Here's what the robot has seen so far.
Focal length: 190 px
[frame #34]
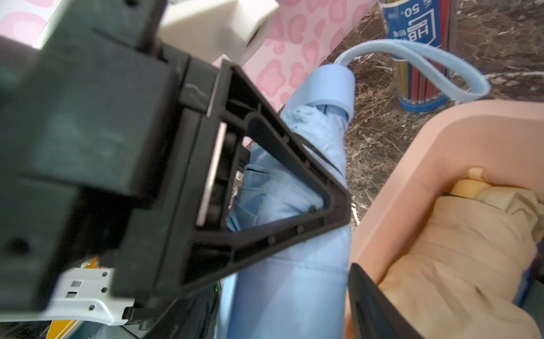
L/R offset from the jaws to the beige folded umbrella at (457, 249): Right by 132 mm
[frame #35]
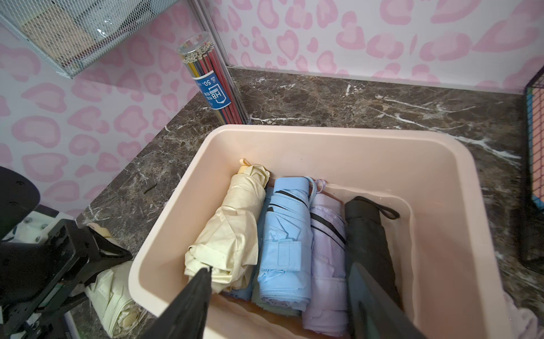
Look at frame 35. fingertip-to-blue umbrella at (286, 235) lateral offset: Right by 14 mm
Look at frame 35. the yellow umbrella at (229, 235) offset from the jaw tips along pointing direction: 99 mm
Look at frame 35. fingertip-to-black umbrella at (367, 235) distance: 189 mm
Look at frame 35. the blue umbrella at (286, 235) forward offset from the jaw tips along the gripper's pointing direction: 110 mm
